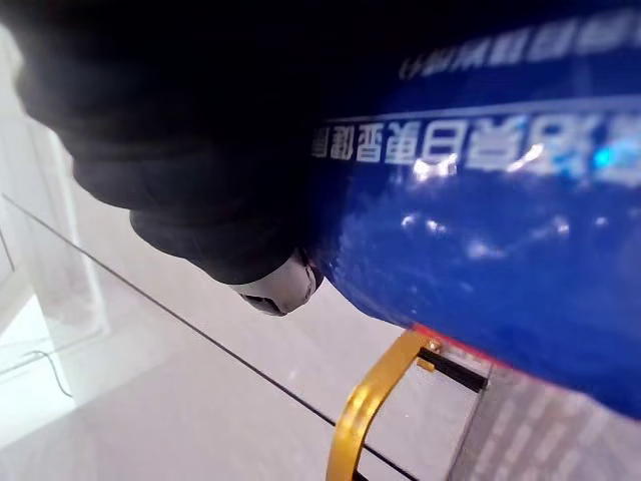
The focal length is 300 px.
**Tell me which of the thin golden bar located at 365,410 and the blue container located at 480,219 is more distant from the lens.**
thin golden bar

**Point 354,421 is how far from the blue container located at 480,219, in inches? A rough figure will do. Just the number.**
5

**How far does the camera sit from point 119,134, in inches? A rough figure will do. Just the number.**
2

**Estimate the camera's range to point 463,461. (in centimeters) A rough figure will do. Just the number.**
25

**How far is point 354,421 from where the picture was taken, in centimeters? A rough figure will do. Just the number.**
15

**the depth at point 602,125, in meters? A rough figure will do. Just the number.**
0.04

